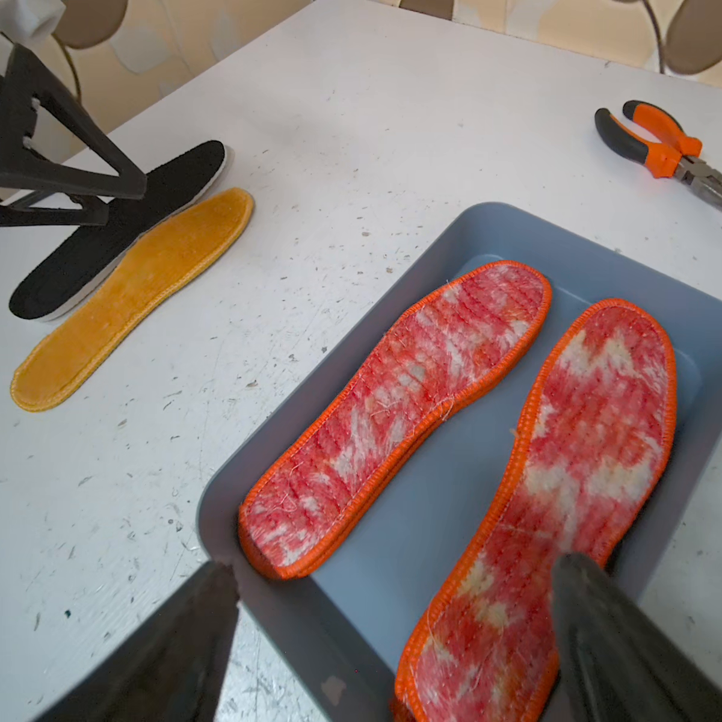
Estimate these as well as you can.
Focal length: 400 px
<question>If a tracker's offset is estimated x minus true x (rightward positive), and it put the estimate on the red-speckled insole located at (464, 334) when the truth was the orange-yellow insole located at (187, 242), is the offset positive or negative?</question>
<answer>Positive</answer>
<question>If this photo were mirrored horizontally, which would appear on the left, the red-speckled insole located at (464, 334) or the black insole located at (91, 249)?</question>
<answer>The red-speckled insole</answer>
<question>With depth measured from the camera, does `depth(the black insole located at (91, 249)) > depth(the red-speckled insole located at (464, 334))` hold?</question>
<answer>Yes</answer>
<question>If the camera fired its flash, would the black insole located at (91, 249) catch less of that light than the red-speckled insole located at (464, 334)?</question>
<answer>Yes</answer>
